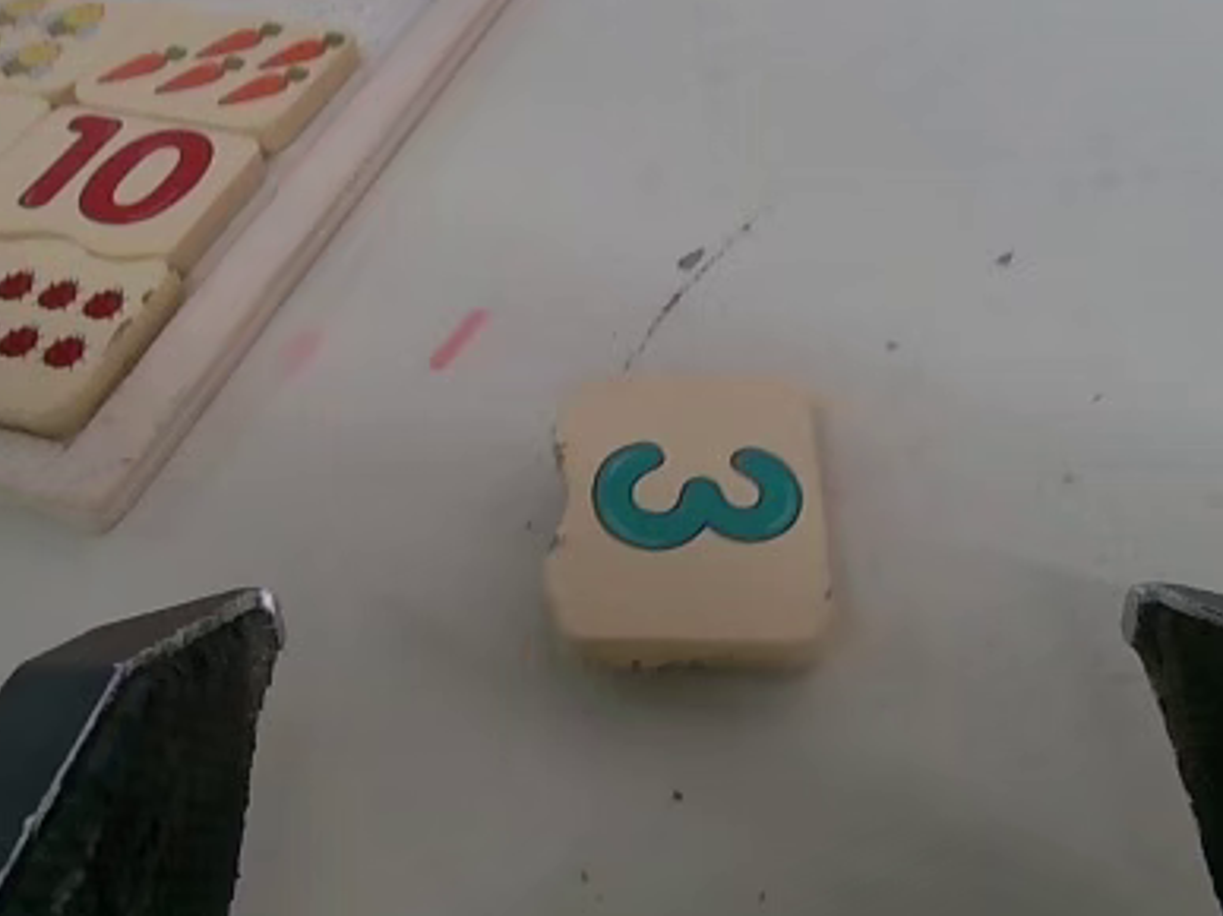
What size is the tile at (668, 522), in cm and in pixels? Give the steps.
Actual size ≈ 2.6 cm
Opposite edges: (564, 522), (823, 522)
Size in pixels = 823 - 564 = 259 px
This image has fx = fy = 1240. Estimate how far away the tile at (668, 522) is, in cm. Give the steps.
Depth = focal length · actual size / size in pixels = 1240 · 2.6 / 259 = 12.4 cm
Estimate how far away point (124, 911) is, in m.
0.071
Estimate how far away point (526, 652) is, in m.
0.120
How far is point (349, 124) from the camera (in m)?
0.174
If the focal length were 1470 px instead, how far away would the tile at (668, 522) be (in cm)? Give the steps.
Depth = focal length · actual size / size in pixels = 1470 · 2.6 / 259 = 14.8 cm
